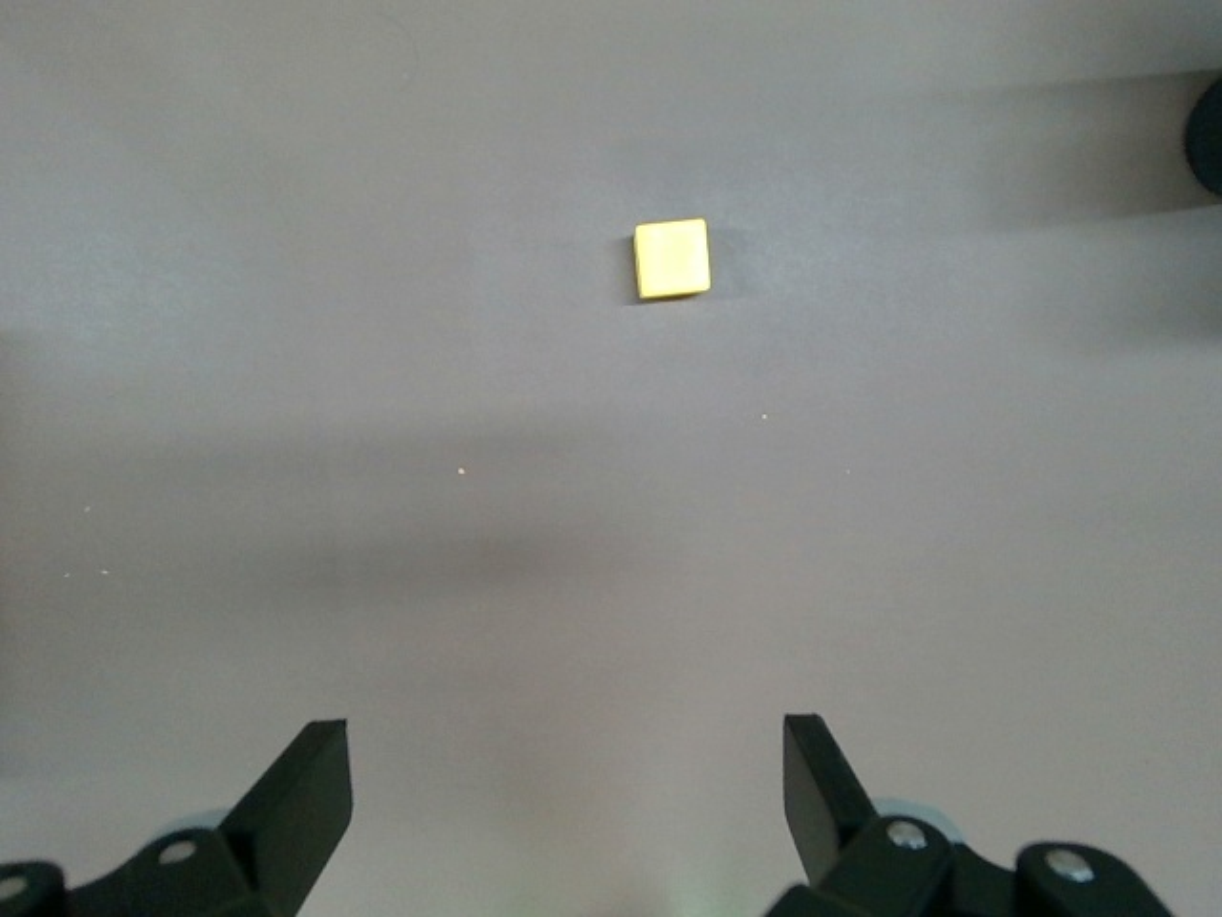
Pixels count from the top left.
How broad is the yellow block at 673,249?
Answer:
about 5.1 cm
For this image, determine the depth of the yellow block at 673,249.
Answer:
about 51.7 cm
